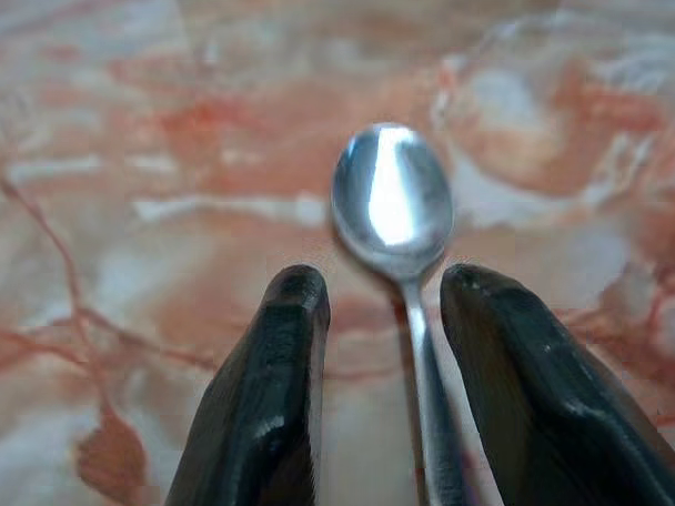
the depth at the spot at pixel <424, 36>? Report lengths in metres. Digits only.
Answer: 0.271
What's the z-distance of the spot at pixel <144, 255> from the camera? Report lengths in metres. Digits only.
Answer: 0.152
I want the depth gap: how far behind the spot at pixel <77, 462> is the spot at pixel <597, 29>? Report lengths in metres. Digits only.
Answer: 0.165
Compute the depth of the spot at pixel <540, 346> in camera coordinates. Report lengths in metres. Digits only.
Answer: 0.065
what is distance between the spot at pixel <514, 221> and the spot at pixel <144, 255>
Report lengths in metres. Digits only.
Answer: 0.129
